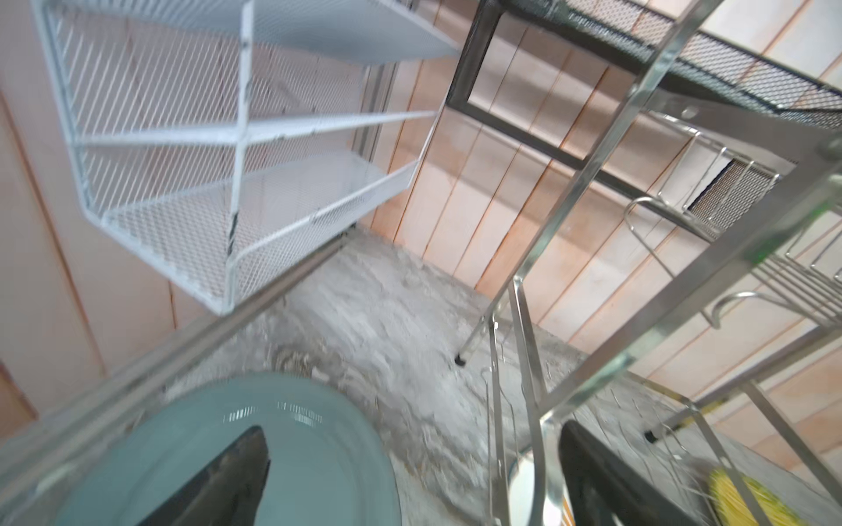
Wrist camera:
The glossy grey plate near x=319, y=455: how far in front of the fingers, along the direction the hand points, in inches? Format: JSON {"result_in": 4}
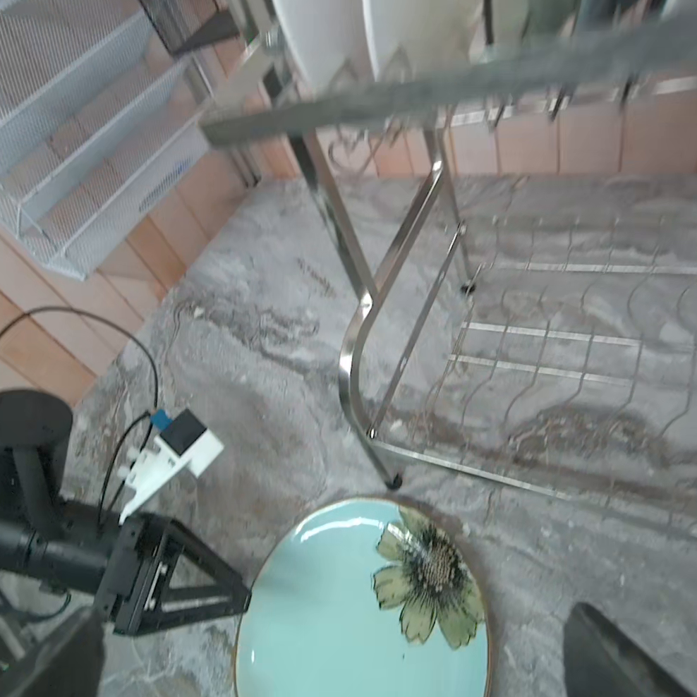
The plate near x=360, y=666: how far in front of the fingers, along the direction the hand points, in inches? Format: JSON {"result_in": 6}
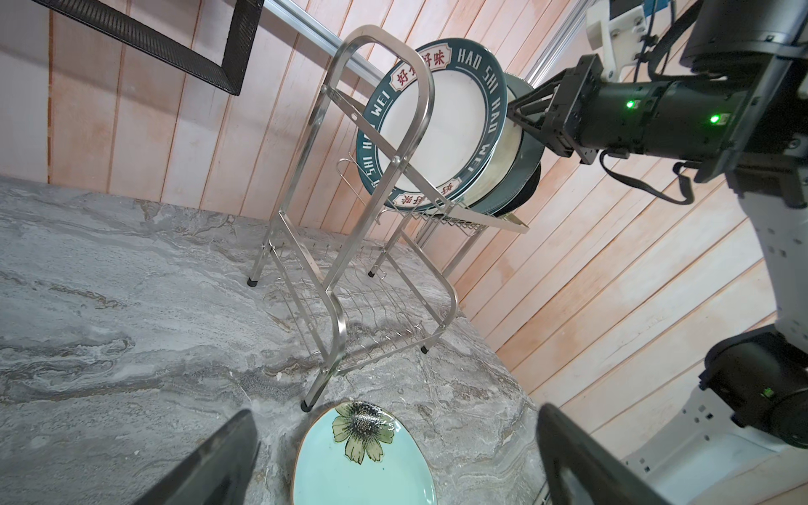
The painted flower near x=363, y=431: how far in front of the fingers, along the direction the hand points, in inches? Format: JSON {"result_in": 8}
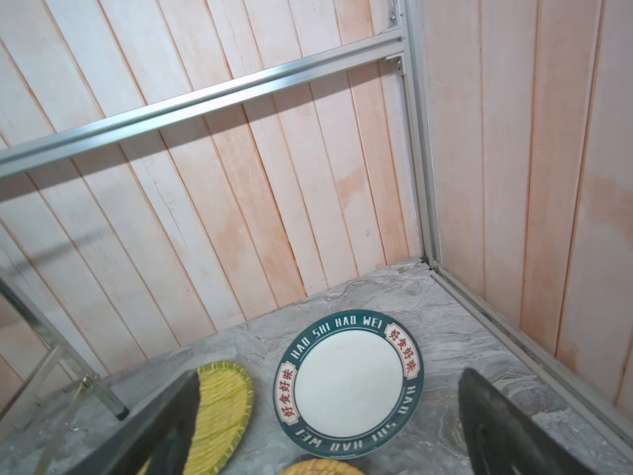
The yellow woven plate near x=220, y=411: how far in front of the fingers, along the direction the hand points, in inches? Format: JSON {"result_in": 7}
